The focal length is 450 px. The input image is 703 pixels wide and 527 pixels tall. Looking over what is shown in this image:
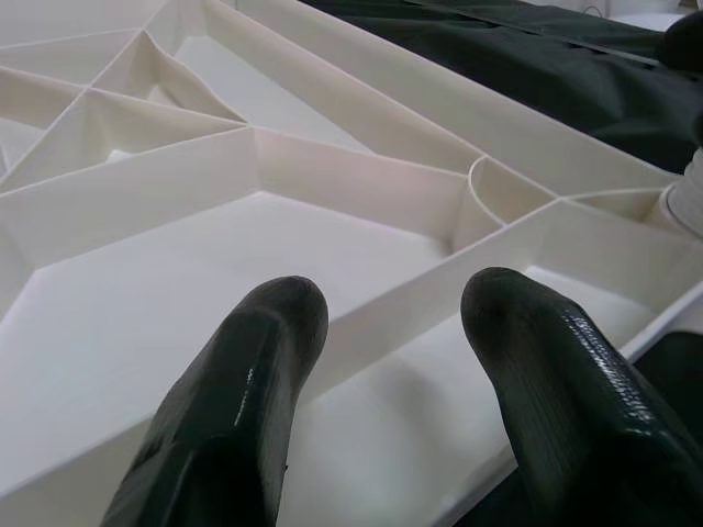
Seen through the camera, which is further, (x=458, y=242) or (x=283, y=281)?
(x=458, y=242)

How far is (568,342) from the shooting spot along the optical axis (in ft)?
0.217

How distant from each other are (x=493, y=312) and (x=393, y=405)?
0.049 metres

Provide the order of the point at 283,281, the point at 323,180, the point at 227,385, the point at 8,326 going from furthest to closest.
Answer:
the point at 323,180, the point at 8,326, the point at 283,281, the point at 227,385

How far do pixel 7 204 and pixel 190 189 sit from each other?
0.196 ft

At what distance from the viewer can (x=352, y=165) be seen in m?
0.186

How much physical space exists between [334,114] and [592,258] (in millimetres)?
138

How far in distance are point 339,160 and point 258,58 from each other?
0.127 meters

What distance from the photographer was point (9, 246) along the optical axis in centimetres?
14.6

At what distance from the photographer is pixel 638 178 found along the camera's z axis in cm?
17.4

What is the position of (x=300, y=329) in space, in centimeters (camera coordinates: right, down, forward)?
(-1.0, 1.2, 8.4)

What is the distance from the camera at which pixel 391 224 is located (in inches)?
7.13

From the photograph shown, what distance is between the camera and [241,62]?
0.917 ft

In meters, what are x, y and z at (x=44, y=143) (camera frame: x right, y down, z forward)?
(-0.119, -0.046, 0.170)

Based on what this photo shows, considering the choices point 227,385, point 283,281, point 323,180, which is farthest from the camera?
point 323,180

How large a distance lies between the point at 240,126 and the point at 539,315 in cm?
15.8

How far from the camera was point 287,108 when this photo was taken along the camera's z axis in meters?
0.238

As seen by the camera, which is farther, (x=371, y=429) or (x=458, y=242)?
(x=458, y=242)

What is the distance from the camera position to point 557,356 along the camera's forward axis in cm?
6.6

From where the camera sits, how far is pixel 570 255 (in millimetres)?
158

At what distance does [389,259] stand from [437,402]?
60mm

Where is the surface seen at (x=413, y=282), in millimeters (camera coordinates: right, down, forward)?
(18, 6, 145)

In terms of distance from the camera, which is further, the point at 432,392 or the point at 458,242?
the point at 458,242
